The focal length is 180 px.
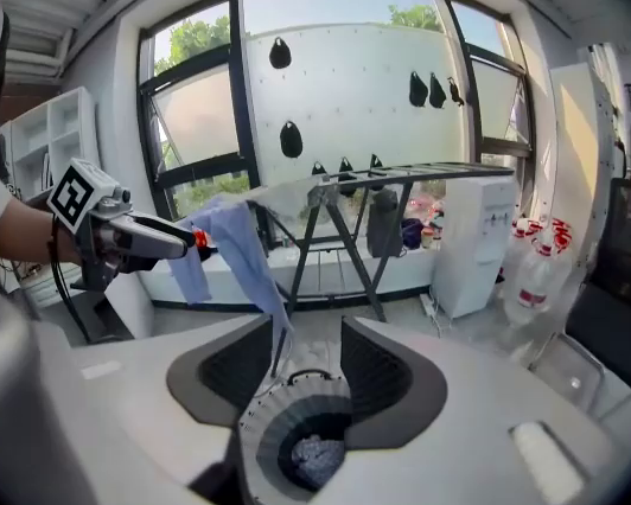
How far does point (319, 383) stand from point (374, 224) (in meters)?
0.866

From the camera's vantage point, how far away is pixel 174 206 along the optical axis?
1.316 metres

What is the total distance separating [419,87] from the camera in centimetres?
86.5

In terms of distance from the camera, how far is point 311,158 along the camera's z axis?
1117mm

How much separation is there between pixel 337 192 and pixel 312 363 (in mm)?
900

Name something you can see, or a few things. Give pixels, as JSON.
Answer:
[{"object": "water dispenser", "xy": [475, 242]}]

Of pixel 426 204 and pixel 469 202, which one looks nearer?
pixel 469 202

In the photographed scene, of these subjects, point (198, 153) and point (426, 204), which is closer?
point (198, 153)

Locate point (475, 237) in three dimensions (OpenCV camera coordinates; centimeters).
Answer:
(78.8, -5.2, 73.3)

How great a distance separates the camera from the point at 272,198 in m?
0.405

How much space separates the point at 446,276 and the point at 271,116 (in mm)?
1533

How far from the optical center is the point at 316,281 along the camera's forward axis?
3.824 feet

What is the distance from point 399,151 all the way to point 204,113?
57.86 inches

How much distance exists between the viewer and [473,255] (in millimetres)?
772

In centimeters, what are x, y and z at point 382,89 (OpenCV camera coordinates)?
(46.7, -107.7, 89.7)

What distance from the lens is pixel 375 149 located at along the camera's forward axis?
109.2 centimetres

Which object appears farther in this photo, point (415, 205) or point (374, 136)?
point (415, 205)

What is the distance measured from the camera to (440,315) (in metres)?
1.041
